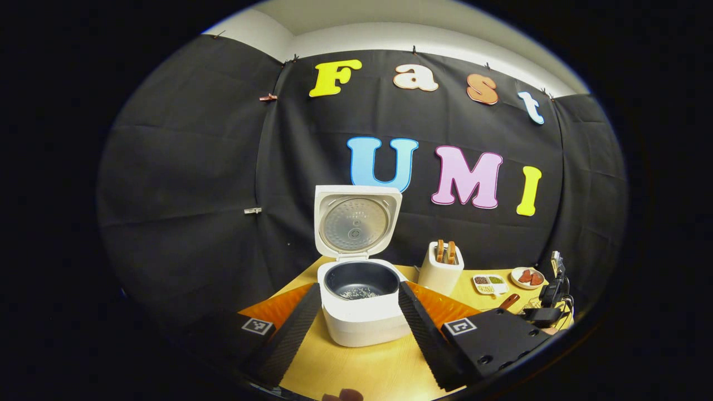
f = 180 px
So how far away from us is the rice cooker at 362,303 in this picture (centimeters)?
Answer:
Looks like 31.6 centimeters.
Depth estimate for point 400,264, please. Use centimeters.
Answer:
Looks like 84.6 centimeters.
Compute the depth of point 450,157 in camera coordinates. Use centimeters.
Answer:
That's 71.6 centimeters.
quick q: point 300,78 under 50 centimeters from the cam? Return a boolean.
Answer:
False
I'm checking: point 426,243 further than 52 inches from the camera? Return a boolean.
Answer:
False
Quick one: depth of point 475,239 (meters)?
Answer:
It's 0.740 meters away.
